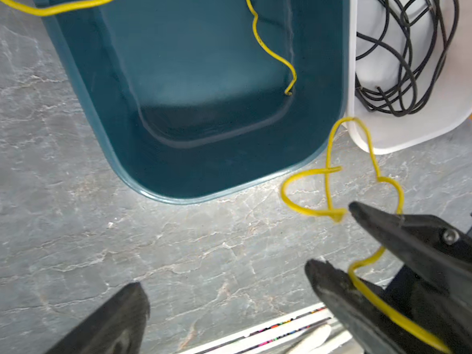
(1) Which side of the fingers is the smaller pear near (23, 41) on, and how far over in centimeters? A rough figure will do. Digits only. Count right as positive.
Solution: Not found
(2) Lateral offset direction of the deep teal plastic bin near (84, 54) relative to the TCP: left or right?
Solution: left
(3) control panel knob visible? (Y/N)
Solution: N
